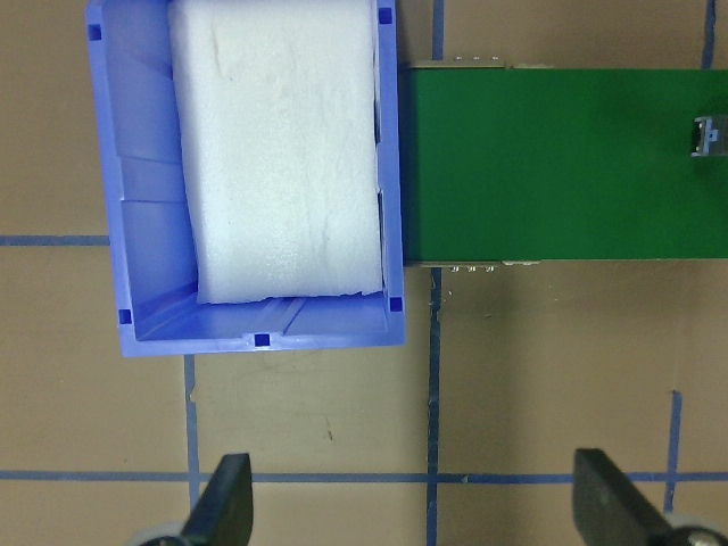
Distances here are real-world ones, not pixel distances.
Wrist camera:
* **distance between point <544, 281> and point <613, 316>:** 7.4 centimetres
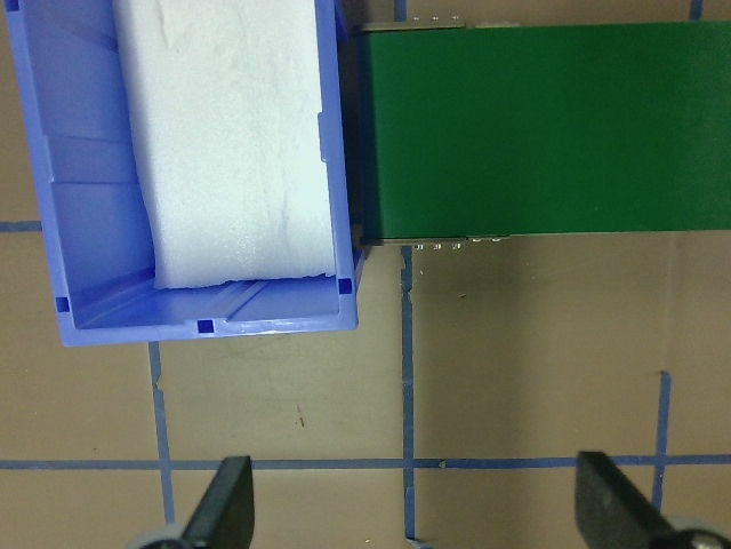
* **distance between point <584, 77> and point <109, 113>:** 35.8 centimetres
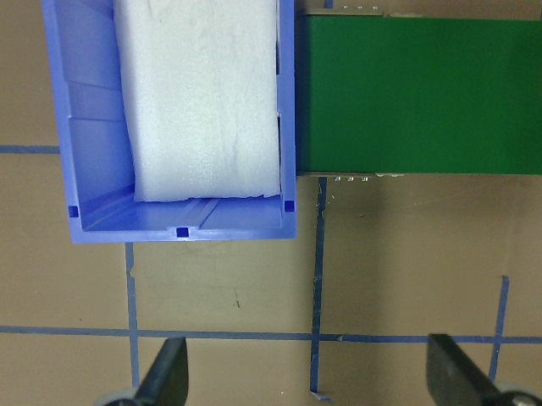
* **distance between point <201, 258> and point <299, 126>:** 21.6 centimetres
